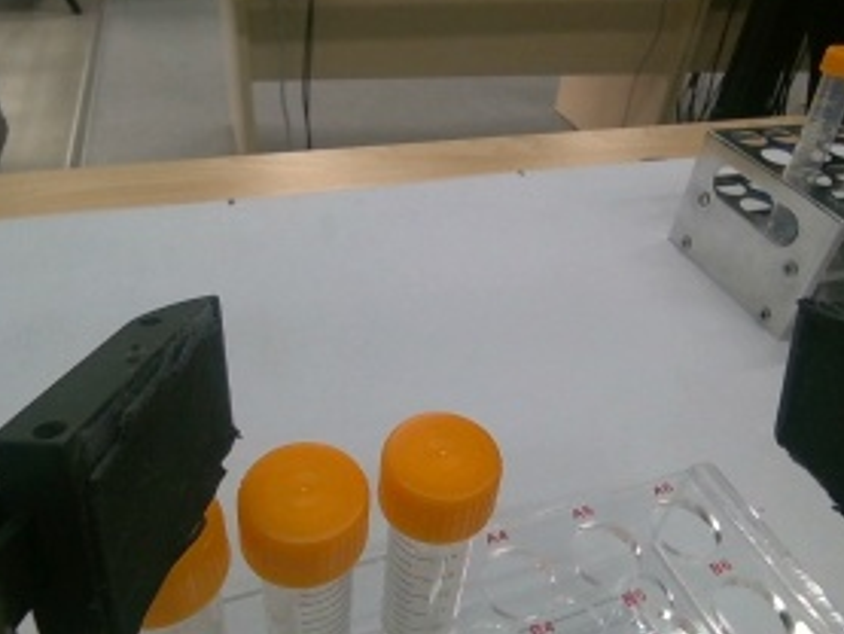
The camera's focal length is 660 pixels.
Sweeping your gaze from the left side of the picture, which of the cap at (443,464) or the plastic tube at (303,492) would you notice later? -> the cap
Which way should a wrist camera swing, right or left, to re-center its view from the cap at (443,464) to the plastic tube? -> left
